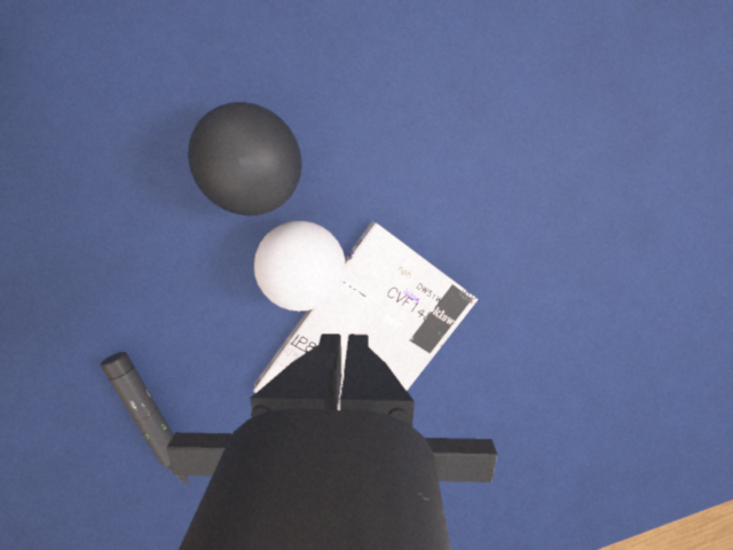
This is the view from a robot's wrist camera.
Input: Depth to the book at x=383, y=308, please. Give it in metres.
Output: About 0.32 m.
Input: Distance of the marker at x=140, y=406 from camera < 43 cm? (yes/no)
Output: Yes.
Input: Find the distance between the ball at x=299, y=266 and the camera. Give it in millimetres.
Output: About 245 mm.
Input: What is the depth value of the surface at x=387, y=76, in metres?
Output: About 0.28 m.
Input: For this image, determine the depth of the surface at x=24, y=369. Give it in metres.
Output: About 0.29 m.
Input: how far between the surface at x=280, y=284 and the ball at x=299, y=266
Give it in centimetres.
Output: About 2 cm.
